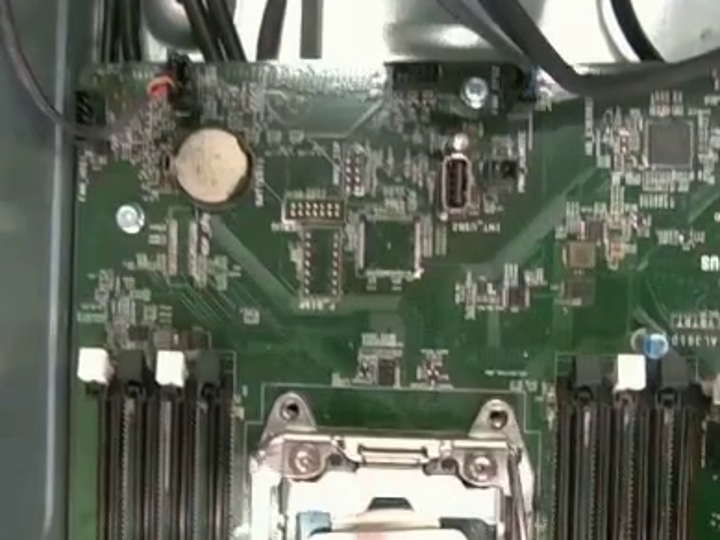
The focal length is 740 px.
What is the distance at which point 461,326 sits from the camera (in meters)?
0.200

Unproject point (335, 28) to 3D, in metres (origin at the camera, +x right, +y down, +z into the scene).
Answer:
(-0.007, -0.071, 0.219)

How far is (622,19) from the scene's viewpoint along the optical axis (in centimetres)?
21.0

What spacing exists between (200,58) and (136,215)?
2.15 inches

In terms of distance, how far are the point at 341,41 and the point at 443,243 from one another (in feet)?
0.224

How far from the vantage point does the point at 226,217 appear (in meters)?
0.203

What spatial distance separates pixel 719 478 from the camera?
181 millimetres

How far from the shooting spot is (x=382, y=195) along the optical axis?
0.664 ft

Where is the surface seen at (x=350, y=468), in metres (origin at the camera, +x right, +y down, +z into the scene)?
(-0.003, 0.053, 0.194)

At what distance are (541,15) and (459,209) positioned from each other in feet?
0.228

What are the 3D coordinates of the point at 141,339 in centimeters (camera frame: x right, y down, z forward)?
(-6.1, 1.9, 20.2)

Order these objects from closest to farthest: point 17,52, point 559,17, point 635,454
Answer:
point 17,52, point 635,454, point 559,17

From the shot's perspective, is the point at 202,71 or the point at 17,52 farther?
the point at 202,71

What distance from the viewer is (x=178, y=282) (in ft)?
0.664

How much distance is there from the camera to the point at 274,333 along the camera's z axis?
0.660 feet

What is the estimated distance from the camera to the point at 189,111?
204 millimetres

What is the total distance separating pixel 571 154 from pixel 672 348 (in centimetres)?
5.8

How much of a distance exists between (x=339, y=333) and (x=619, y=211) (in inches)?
3.22

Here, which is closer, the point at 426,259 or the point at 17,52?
the point at 17,52

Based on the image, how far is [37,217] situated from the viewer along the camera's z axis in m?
0.187

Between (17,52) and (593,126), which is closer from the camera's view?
(17,52)

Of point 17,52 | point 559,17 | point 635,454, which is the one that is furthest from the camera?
point 559,17

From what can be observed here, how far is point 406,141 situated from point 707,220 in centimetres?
8.3
